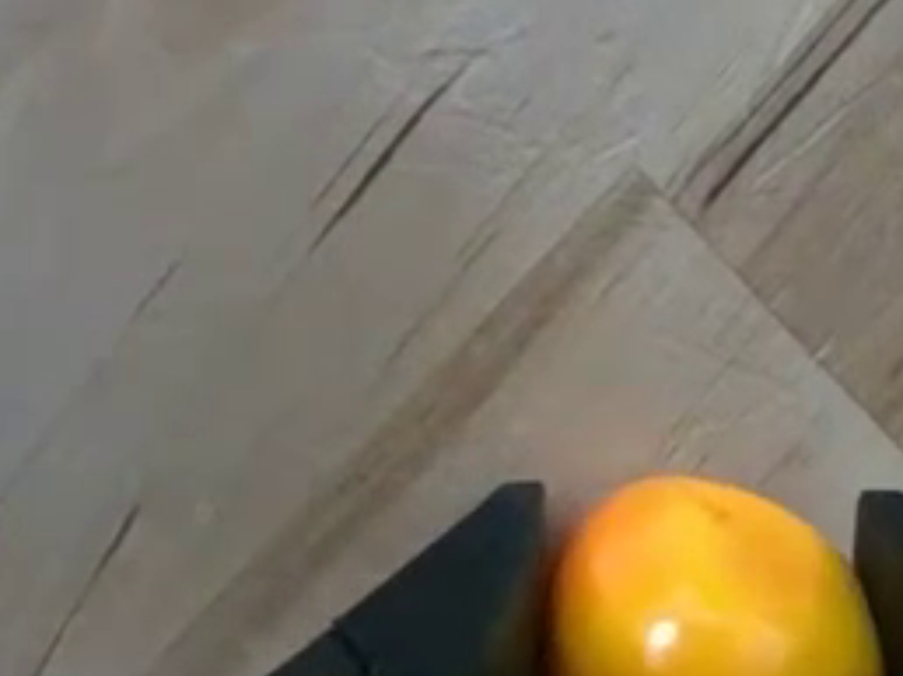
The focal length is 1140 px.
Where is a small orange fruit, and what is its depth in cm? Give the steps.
Position in the image: (715, 663)
Endpoints: (551, 647), (876, 647)
Apparent span = 876 − 551 = 325 px
True span ≈ 2.6 cm
Distance from the camera = focal length × true span / apparent span = 1140 × 2.6 / 325 = 9.1 cm
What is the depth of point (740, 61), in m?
0.111
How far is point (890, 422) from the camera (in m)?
0.120
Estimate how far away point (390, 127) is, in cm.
10.4
